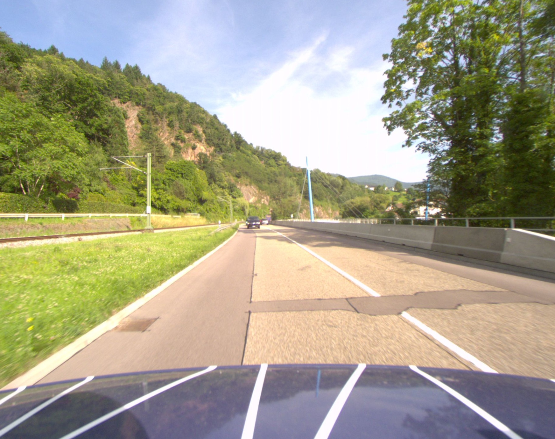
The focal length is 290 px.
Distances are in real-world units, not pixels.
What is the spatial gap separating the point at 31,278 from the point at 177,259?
4.42m

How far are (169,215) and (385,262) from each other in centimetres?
4816

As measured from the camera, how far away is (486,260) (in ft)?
27.1

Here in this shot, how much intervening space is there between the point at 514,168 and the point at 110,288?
15.4 m

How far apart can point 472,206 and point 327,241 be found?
8577 millimetres

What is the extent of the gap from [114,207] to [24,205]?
49.6 feet

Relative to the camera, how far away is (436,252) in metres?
10.5

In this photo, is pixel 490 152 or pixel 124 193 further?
pixel 124 193

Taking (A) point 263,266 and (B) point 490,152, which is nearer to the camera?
(A) point 263,266

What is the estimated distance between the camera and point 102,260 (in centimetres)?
972

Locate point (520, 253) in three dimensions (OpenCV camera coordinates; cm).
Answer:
(584, 83, 729)

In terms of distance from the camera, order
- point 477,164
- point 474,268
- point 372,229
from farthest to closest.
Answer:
1. point 477,164
2. point 372,229
3. point 474,268

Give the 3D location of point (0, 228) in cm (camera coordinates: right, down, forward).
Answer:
(-1926, 61, 1914)

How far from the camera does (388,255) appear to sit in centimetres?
1149

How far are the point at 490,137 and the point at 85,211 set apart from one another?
3927 centimetres

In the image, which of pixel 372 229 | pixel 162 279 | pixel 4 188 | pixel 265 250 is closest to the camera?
pixel 162 279

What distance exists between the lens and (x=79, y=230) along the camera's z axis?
26.6 m

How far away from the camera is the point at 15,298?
16.9 ft

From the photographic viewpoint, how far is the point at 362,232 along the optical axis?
59.3ft

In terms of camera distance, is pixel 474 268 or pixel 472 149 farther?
pixel 472 149

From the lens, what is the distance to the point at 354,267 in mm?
9228

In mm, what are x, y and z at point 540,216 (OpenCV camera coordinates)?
(10350, -124, 11969)

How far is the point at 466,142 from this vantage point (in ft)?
60.4
